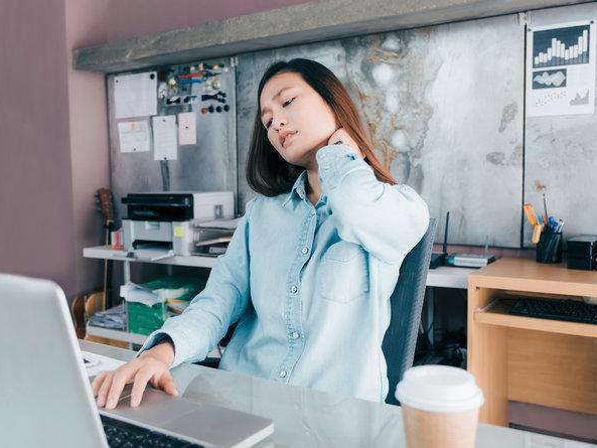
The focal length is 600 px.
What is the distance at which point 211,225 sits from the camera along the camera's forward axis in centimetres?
272

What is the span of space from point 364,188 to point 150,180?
2458 millimetres

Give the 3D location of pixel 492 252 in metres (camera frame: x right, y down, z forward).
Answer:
(0.79, 0.11, 2.41)

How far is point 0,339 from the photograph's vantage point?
54 cm

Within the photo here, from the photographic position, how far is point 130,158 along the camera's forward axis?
3.43 metres

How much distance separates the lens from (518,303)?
1.94 m

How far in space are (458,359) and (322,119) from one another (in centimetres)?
146

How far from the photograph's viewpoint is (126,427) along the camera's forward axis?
709 millimetres

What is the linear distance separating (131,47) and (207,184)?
0.79m

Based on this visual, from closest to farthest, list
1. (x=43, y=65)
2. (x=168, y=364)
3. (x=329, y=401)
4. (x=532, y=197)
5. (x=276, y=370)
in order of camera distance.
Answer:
1. (x=329, y=401)
2. (x=168, y=364)
3. (x=276, y=370)
4. (x=532, y=197)
5. (x=43, y=65)

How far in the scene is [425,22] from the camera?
2.40 meters

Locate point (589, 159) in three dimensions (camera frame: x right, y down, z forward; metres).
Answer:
(1.07, -0.24, 2.20)

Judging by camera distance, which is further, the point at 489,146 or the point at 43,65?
the point at 43,65

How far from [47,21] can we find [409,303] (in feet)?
9.63

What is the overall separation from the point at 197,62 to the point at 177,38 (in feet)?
0.87

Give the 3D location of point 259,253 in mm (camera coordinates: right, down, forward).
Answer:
(-86, 64, 1309)

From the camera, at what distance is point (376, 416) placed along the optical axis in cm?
76

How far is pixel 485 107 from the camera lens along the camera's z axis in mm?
2376

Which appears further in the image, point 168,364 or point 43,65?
point 43,65

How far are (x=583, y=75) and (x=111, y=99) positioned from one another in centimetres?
249

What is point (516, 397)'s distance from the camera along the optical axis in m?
2.40

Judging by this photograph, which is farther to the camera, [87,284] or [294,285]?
[87,284]

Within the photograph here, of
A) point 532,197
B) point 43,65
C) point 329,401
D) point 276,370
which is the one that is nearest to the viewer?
point 329,401
